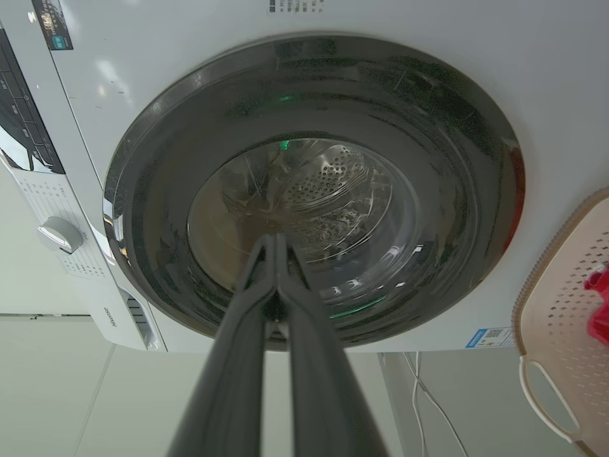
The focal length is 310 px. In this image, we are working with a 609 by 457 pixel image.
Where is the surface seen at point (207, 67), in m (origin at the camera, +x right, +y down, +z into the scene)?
(-0.085, -0.141, 0.265)

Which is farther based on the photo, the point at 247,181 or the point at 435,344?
the point at 435,344

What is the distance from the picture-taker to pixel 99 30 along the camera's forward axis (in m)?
0.26

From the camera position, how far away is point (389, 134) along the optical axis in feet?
1.02

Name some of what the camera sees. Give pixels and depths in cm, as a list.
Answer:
- basket (566, 304): 50.5 cm

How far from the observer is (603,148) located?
0.39 meters

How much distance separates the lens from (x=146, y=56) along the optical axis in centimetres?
27.5

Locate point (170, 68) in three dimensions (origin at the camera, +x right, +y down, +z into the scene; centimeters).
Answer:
(-12.7, -15.2, 28.3)

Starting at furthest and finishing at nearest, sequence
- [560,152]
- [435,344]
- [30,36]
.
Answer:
[435,344] → [560,152] → [30,36]

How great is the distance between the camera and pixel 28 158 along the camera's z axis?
349mm

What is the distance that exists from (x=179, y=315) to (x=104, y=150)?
0.26m

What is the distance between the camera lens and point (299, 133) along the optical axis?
0.30 meters

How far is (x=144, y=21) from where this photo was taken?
258 mm

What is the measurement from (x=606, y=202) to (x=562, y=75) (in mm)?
170

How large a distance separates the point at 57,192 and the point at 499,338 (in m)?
0.79

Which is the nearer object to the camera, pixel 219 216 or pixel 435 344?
pixel 219 216

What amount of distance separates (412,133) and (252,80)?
0.16 meters

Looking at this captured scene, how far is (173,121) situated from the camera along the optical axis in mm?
279
